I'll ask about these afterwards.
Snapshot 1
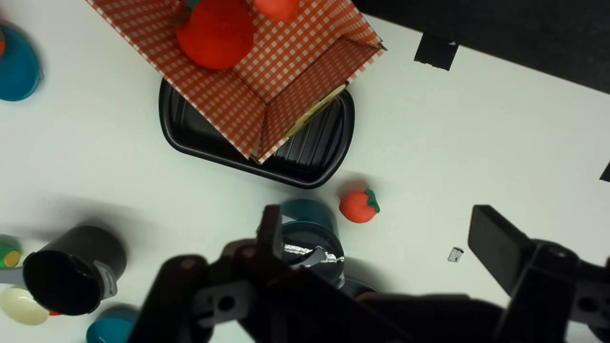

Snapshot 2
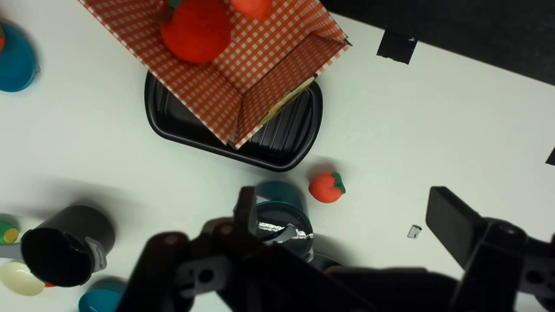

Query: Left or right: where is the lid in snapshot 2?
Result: Left
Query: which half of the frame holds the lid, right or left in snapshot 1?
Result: Left
